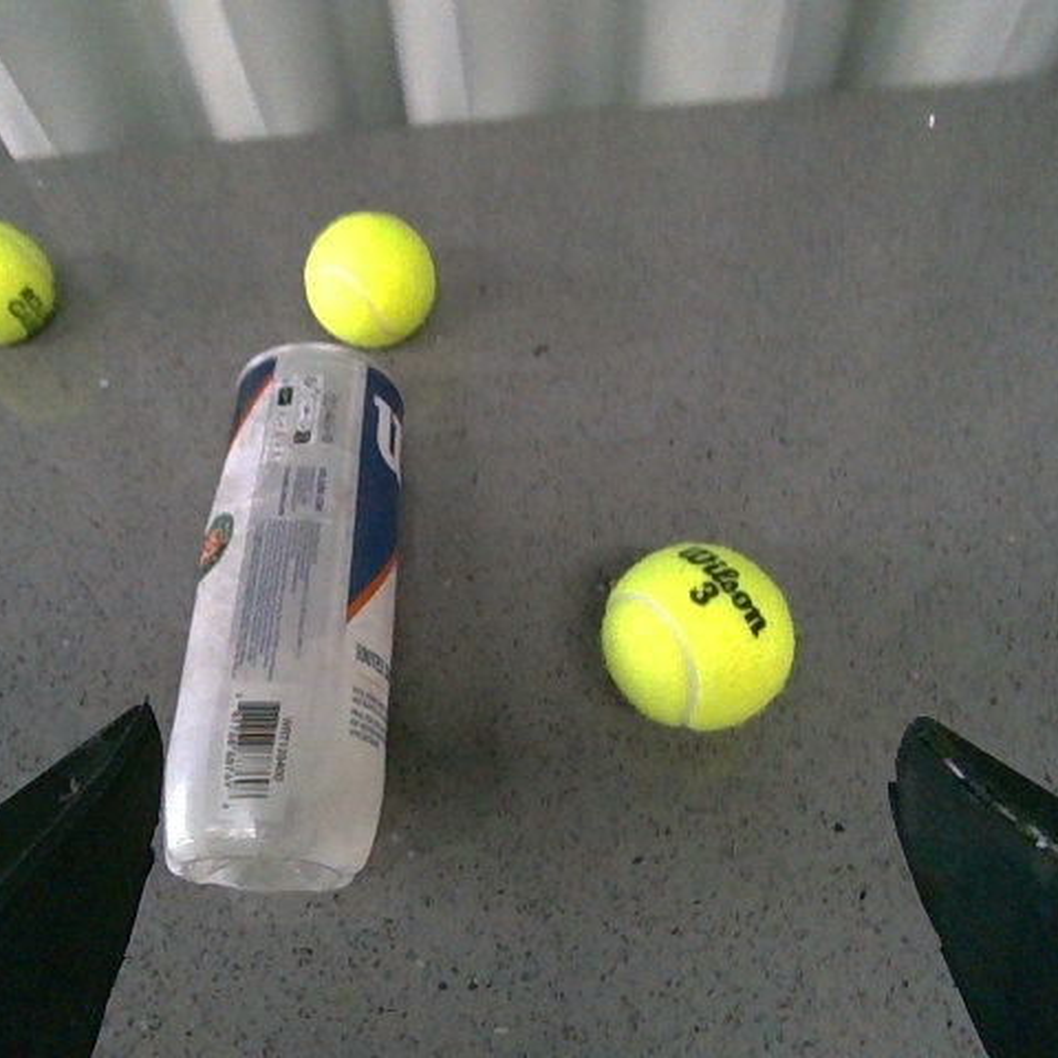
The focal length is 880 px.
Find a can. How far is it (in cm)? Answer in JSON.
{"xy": [276, 754], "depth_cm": 27.0}
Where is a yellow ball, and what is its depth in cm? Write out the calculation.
Position in the image: (697, 622)
Edges: (631, 570), (765, 704)
Span in pixels = √((765 − 631)² + (704 − 570)²) = 190 px
Real span ≈ 6.3 cm
Distance = focal length × real span / span in pixels = 880 × 6.3 / 190 = 29.2 cm
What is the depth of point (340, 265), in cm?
43.0
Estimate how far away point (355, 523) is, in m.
0.33
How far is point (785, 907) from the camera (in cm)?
29.1
